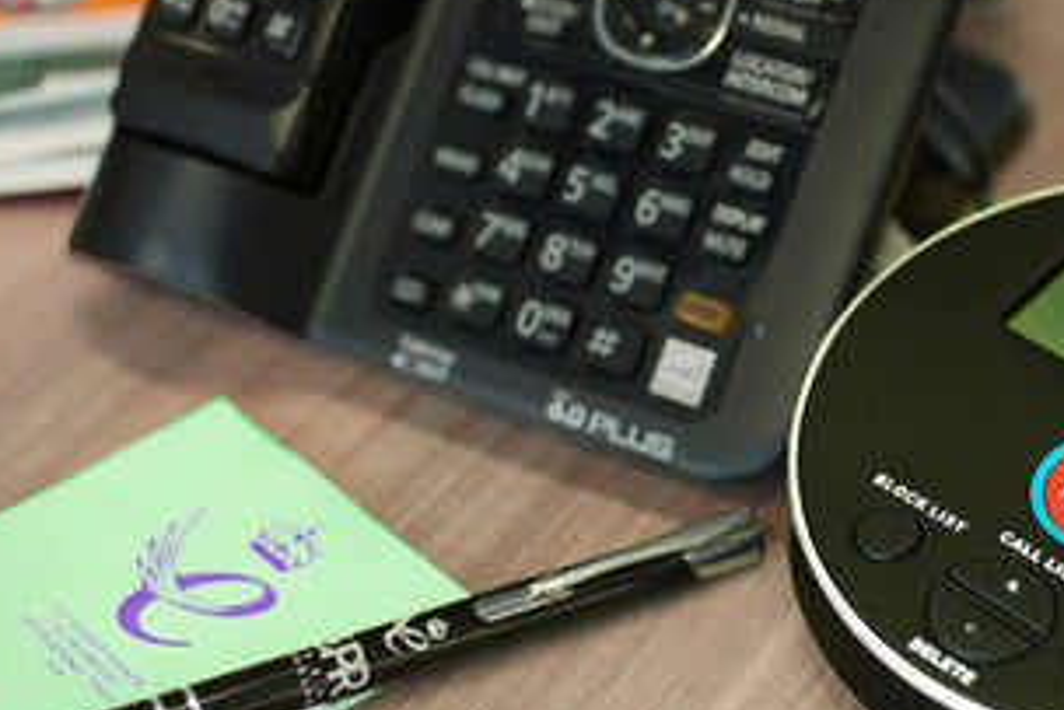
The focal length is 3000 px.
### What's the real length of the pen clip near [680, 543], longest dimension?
About 4.8 cm.

